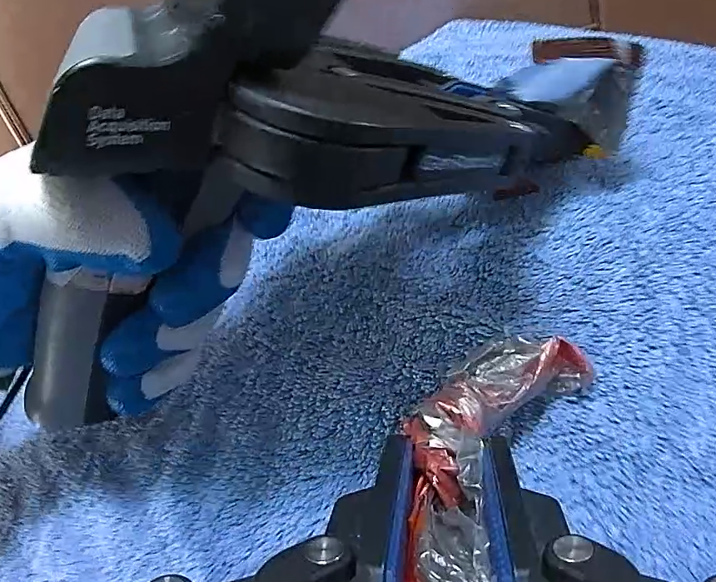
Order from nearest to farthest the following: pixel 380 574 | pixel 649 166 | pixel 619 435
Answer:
pixel 380 574
pixel 619 435
pixel 649 166

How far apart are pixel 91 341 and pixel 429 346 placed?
0.104 meters

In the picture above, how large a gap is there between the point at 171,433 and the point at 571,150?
18.8cm

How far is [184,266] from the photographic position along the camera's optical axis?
0.419 feet

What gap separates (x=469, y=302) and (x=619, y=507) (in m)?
0.087

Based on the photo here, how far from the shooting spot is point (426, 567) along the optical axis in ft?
0.281

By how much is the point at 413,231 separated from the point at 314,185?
0.409ft

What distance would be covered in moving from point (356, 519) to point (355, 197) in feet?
0.195

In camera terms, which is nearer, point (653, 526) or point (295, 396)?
point (653, 526)

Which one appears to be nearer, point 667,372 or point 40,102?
point 667,372

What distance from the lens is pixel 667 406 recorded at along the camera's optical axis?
0.390 ft

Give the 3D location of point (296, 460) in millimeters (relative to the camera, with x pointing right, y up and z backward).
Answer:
(-20, -52, -152)

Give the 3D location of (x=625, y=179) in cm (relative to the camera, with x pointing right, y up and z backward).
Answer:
(11.1, 4.9, -19.2)

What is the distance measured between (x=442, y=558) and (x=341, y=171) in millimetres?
75

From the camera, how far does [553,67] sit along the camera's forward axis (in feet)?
0.613

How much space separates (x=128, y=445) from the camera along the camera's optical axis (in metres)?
0.184

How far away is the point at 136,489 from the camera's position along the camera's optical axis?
0.545 ft

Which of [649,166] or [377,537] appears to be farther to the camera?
[649,166]

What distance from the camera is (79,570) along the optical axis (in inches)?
5.83

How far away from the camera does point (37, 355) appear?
12.4cm

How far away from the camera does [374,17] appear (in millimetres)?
411

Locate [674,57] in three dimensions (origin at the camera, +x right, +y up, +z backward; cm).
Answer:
(19.7, 15.7, -26.0)

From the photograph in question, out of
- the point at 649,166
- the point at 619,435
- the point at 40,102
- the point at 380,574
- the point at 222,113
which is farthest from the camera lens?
the point at 40,102
